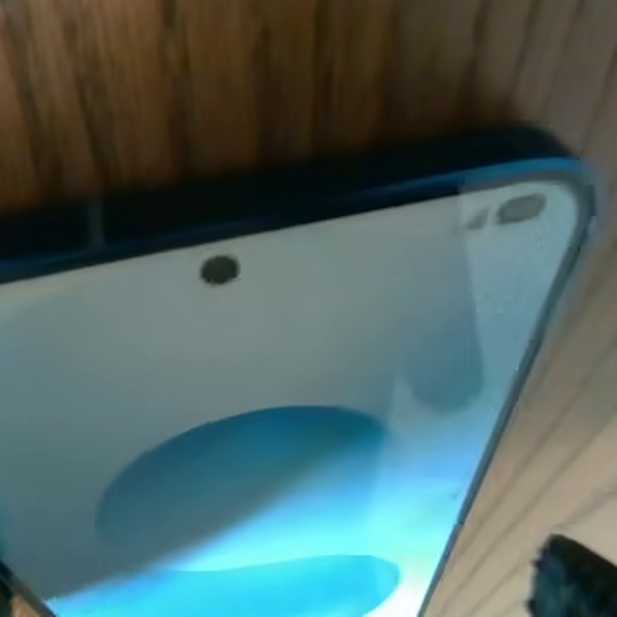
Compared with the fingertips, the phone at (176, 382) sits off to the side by 0.9cm left.
